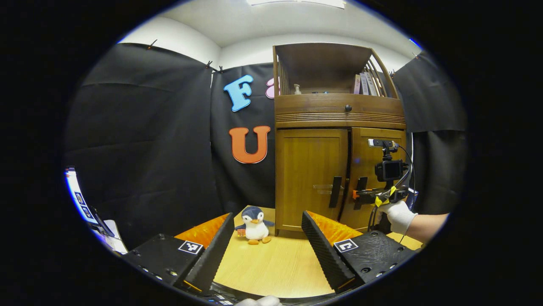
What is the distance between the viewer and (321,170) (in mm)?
462

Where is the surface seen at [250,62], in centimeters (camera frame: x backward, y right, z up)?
(-93.6, -17.2, 93.4)

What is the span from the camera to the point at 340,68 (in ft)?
1.959

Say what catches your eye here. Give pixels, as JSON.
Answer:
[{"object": "table", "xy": [276, 272]}]

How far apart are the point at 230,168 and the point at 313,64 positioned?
994 millimetres

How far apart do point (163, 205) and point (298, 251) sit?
0.770m

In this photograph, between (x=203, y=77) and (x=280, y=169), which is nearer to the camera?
(x=280, y=169)

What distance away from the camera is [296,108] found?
0.463 metres

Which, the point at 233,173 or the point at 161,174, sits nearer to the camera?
the point at 161,174

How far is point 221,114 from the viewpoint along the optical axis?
931mm

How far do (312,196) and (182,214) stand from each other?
0.781m

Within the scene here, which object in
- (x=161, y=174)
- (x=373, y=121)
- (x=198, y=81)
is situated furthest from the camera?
(x=198, y=81)

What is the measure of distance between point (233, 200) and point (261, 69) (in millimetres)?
1232

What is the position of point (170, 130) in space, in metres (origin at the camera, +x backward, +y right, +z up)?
(-0.631, -0.588, 0.162)

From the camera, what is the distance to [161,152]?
584 millimetres

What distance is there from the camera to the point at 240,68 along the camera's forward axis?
2.978 feet

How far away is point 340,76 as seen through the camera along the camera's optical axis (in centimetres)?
67.7

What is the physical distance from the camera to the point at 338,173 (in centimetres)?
44.6
